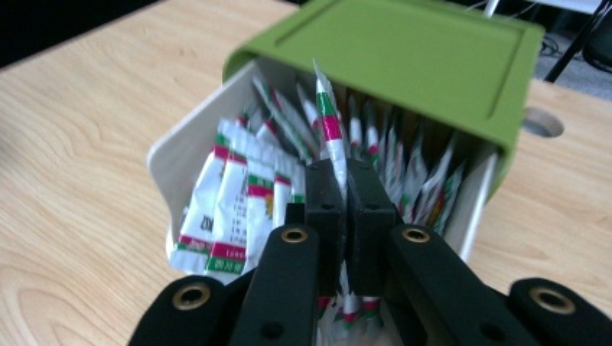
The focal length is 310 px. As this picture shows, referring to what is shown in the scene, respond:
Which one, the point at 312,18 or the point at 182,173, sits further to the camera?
the point at 312,18

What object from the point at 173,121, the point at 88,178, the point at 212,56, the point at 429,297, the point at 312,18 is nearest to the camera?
the point at 429,297

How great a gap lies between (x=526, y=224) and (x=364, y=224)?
0.241 m

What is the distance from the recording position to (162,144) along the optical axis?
0.145 m

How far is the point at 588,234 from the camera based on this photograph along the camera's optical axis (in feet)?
0.806

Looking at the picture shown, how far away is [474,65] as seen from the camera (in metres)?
0.168

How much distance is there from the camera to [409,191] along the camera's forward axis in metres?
0.154

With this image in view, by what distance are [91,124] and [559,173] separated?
455mm

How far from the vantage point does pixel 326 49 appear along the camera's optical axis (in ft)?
0.570

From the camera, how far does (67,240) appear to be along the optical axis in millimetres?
235

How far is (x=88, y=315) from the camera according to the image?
0.202 metres

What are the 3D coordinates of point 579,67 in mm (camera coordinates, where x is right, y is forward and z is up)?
(1334, 1518, 515)

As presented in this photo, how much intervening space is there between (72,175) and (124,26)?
27.5 cm

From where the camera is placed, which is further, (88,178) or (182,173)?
(88,178)

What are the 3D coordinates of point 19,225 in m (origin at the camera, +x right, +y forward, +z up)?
(-0.223, 0.243, -0.041)

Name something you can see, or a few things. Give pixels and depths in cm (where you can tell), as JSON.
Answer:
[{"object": "single paper packet", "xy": [328, 120]}, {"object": "box", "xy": [169, 154], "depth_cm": 15.2}]

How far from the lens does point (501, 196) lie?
267mm

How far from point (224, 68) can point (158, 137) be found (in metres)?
0.172
